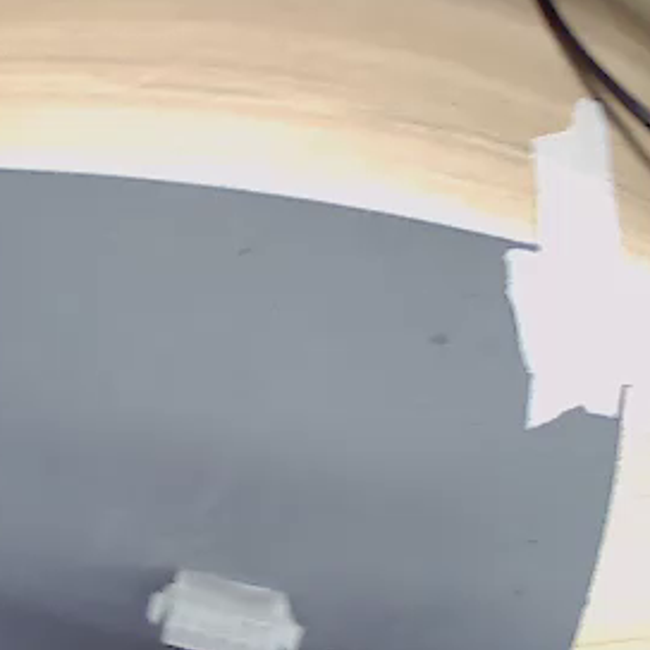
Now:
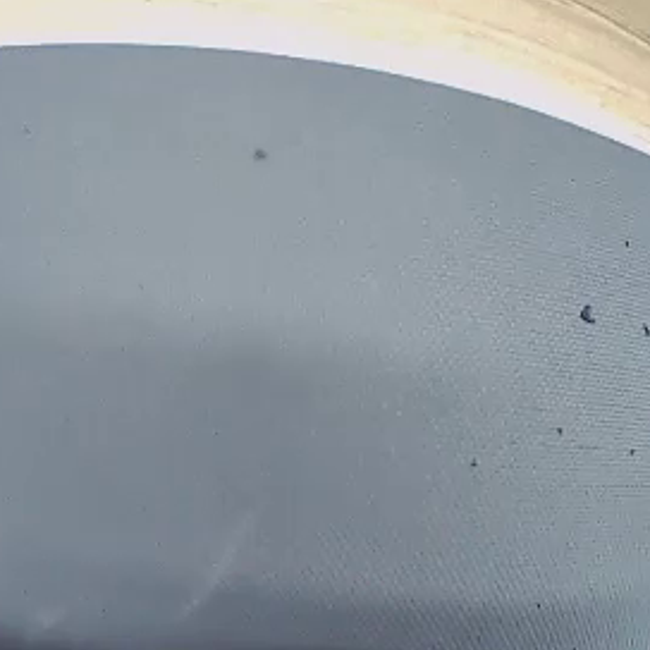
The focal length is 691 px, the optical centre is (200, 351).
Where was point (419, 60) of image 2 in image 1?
[339, 190]
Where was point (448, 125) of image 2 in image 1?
[352, 230]
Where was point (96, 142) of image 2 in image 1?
[152, 238]
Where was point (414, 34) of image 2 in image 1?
[338, 172]
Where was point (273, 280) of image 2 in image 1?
[248, 320]
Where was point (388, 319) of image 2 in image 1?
[310, 341]
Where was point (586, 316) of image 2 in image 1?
[436, 340]
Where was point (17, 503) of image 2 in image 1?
[100, 442]
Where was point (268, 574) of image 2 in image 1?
[244, 483]
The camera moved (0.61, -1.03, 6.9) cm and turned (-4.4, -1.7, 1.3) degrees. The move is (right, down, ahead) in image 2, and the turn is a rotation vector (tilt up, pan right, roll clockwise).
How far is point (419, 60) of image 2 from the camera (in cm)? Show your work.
Match in image 1: (339, 190)
Lens distortion: too large to triangulate
Depth ≈ 7.8 cm
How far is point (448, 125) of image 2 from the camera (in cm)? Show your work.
Match in image 1: (352, 230)
Lens distortion: too large to triangulate
Depth ≈ 7.8 cm
